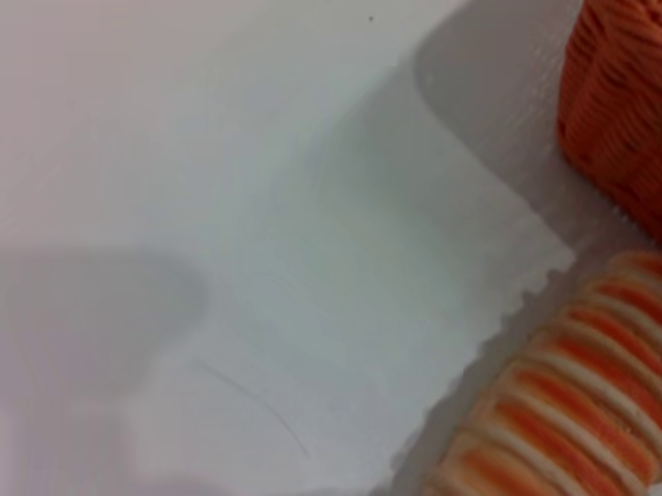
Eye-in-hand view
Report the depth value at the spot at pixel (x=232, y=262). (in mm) 242
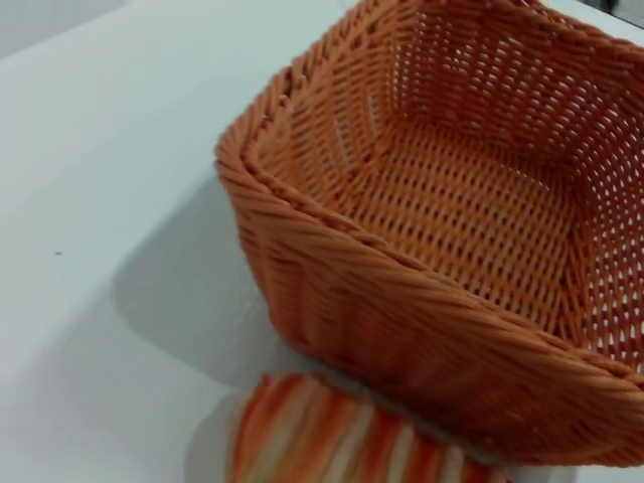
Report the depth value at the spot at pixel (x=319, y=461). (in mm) 201
